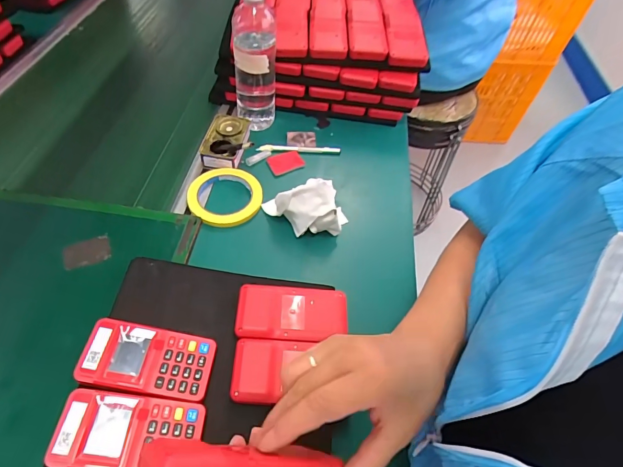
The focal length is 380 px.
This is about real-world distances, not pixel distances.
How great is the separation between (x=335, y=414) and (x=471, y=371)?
0.101m

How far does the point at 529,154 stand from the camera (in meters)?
0.358

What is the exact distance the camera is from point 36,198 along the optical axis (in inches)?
21.56

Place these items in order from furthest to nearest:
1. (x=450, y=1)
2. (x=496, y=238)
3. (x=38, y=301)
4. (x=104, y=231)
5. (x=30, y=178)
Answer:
(x=30, y=178) → (x=450, y=1) → (x=104, y=231) → (x=38, y=301) → (x=496, y=238)

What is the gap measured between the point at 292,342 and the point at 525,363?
0.234 m

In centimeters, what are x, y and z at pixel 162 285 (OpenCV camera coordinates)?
(-17.8, 6.1, 44.4)

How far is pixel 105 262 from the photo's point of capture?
1.558 ft

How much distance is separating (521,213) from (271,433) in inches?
9.82

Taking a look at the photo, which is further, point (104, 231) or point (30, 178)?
point (30, 178)

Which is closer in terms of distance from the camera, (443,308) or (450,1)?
(443,308)

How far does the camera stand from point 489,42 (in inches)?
41.02

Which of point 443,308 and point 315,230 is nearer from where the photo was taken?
point 443,308

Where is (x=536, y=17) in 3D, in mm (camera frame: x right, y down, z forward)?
(878, -846, 1508)

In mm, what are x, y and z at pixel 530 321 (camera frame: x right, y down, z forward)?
(135, 54, 246)

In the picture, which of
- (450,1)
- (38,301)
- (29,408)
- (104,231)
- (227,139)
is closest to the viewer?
(29,408)

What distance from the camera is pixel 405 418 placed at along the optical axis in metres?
0.269

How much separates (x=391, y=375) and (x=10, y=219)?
560 millimetres

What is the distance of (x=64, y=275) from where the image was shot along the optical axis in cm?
46.5

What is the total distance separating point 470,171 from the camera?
2.047 meters

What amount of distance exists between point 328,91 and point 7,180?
91.1cm

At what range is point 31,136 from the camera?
3.240 ft

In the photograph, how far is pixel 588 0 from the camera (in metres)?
1.447

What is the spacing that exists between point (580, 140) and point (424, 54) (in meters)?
0.397
